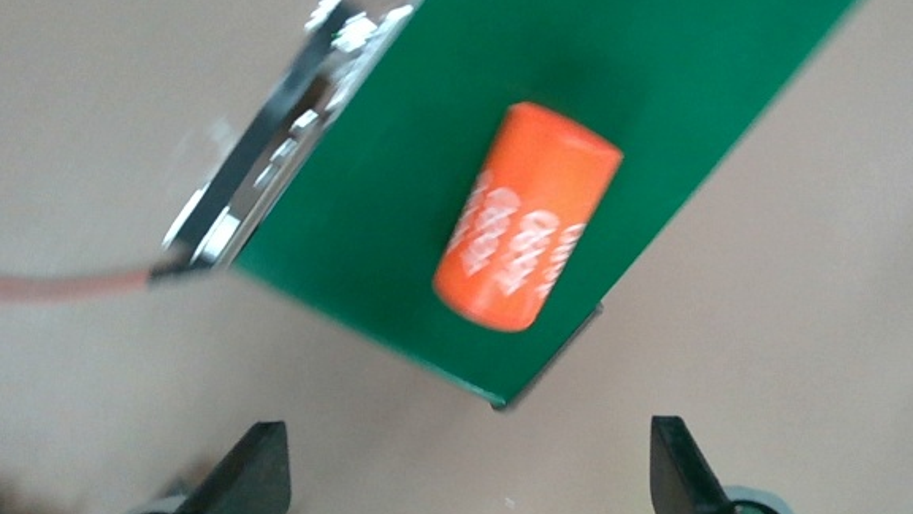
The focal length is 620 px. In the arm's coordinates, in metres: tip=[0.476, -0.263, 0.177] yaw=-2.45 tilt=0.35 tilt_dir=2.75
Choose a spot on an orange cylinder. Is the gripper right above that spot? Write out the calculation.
Orange cylinder: pixel (547, 173)
Going straight down, the gripper lands at: (447, 273)
Gap right in the image: about 0.039 m
Gap up in the image: about 0.041 m
Image right, in the arm's axes = (cos(yaw), sin(yaw)) = (cos(-2.45), sin(-2.45)) = (-0.770, -0.638)
Image up, in the arm's axes = (-sin(yaw), cos(yaw)) = (0.638, -0.770)
Move = gap right * image right + gap up * image up = 0.039 * (-0.770, -0.638) + 0.041 * (0.638, -0.770) = (-0.004, -0.056) m
Target = tip + move = (0.476, -0.263) + (-0.004, -0.056) = (0.472, -0.319) m
Length of the move = sqrt((-0.004)^2 + (-0.056)^2) = 0.056 m
Lined up (within 0.02 m)? 0.056 >= 0.02, so no
